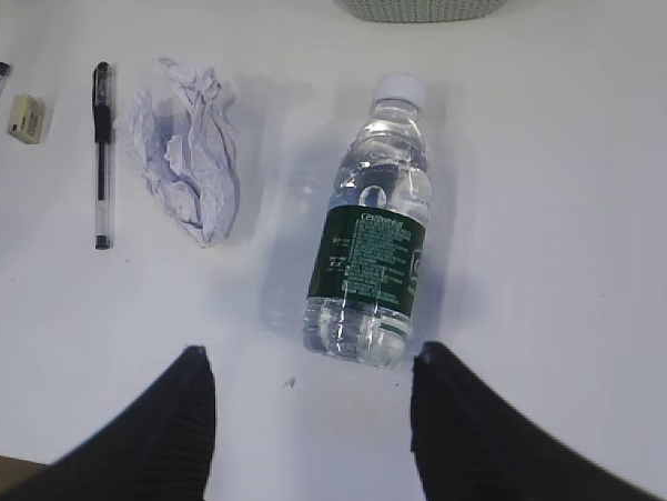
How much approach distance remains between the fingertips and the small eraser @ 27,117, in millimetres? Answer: 324
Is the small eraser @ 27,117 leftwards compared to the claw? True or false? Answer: true
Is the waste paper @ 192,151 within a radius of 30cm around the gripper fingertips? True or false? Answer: true
